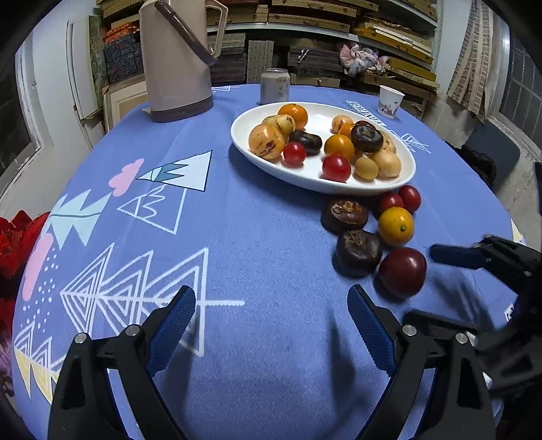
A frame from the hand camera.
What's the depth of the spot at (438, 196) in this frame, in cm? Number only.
23.9

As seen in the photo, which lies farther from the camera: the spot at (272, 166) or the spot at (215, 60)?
spot at (215, 60)

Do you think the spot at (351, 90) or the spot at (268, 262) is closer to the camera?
spot at (268, 262)

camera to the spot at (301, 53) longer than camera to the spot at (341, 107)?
Yes.

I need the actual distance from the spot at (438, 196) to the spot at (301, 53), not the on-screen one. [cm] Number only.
132.1

